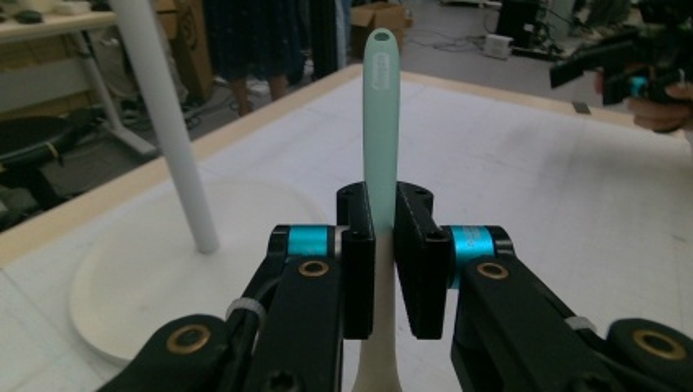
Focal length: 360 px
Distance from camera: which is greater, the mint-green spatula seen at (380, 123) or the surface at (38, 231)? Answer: the surface at (38, 231)
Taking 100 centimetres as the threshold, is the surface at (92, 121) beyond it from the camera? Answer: yes
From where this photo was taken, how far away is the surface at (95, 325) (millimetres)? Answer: around 242 millimetres
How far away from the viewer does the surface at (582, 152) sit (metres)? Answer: around 0.443 metres
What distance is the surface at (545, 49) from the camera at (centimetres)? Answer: around 291.9 centimetres
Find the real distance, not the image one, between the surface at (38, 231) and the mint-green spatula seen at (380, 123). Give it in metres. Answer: around 0.394 metres
